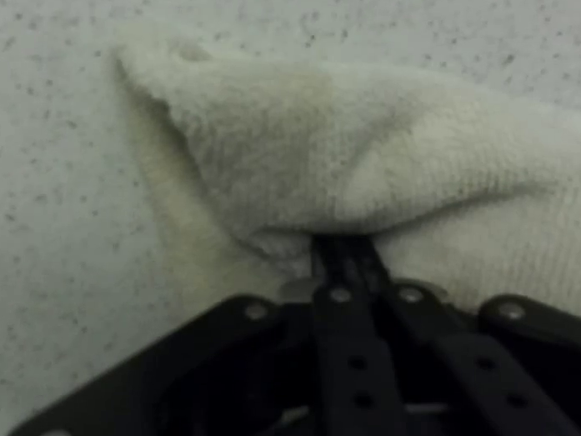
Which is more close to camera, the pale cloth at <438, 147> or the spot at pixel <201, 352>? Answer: The spot at pixel <201, 352>, by the look of it.
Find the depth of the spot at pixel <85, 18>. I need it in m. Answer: The depth is 0.14 m.
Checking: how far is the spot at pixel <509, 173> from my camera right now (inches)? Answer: 6 in, roughly.
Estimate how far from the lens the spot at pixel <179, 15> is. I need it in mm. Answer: I'd say 147 mm.
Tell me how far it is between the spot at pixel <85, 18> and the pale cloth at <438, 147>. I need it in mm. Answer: Approximately 89 mm.
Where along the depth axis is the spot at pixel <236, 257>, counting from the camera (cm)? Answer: Roughly 16 cm.
